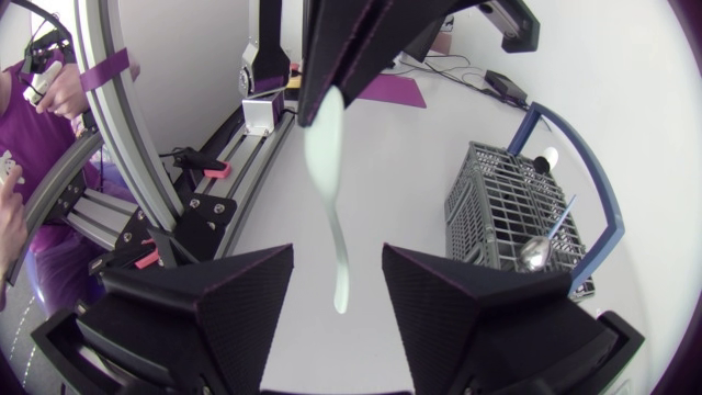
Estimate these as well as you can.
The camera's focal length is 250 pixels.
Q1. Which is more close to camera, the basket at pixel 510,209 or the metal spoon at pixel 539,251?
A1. metal spoon

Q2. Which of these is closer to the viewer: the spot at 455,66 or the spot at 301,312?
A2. spot at 301,312

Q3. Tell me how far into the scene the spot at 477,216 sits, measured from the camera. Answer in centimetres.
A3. 25

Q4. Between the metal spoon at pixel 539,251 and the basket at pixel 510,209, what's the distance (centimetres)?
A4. 7

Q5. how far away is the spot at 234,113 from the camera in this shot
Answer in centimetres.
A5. 200

